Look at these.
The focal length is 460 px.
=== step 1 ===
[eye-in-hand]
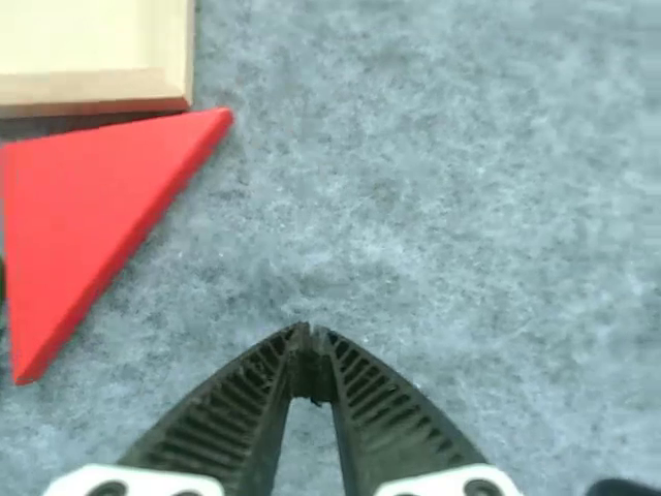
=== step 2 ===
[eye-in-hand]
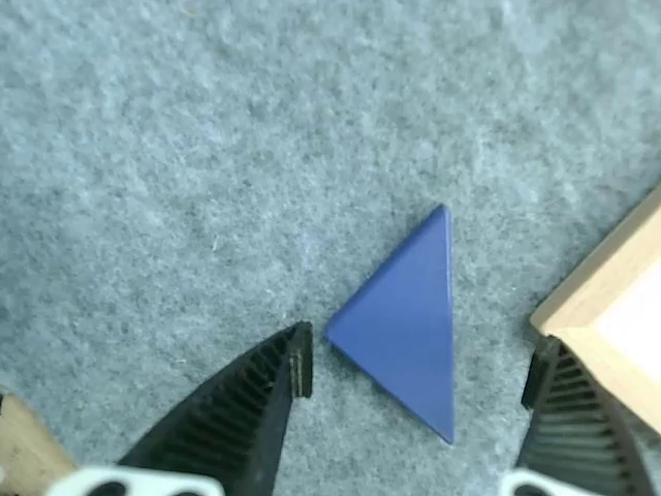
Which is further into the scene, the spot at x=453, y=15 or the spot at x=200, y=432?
spot at x=453, y=15
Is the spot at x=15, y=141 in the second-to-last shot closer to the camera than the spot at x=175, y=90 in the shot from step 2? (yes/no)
no
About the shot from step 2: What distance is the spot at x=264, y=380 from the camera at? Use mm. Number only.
103
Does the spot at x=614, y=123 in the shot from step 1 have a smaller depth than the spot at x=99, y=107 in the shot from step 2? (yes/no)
no
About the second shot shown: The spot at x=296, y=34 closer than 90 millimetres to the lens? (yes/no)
no
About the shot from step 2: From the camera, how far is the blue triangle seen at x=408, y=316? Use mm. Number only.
121
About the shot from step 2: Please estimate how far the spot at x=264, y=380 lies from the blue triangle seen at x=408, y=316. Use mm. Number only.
40
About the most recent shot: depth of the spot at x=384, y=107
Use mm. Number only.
120
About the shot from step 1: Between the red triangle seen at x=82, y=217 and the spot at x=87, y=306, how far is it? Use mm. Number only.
25
